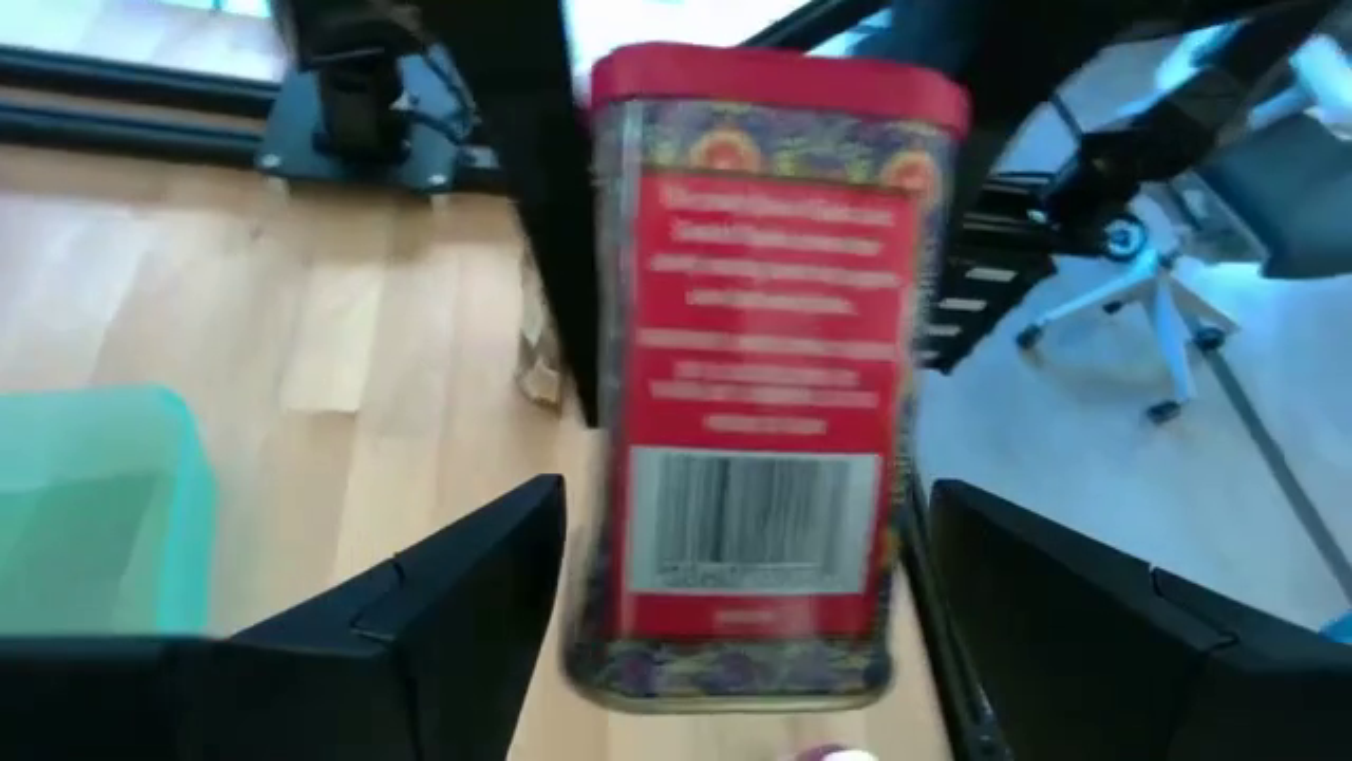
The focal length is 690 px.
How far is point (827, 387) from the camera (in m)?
0.083
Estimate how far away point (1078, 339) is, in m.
1.844
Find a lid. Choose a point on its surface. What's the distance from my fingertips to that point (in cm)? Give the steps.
Where the fingertips would meet: at (746, 507), depth ≈ 11.0 cm
Lid: at (655, 70), depth ≈ 7.6 cm
Ahead = object depth − fingertip depth = 7.6 − 11.0 = -3.4 cm
Right of the fingertips ≈ -1.3 cm
Down from the fingertips ≈ -5.4 cm
Straight-line distance = √(ahead² + right² + down²) = √((-3.4)² + (-1.3)² + (-5.4)²) = 6.5 cm
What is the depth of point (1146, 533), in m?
1.543
